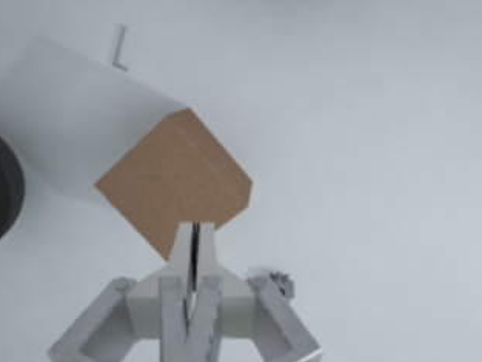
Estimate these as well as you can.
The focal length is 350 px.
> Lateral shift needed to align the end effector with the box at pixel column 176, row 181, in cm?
2.3 left
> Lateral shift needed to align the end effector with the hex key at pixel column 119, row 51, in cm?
7.6 left
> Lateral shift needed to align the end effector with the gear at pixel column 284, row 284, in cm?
6.8 right
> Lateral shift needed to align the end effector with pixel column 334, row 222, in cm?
11.3 right
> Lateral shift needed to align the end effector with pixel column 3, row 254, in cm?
22.8 left
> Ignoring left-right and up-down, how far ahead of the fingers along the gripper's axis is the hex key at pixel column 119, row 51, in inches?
8.1
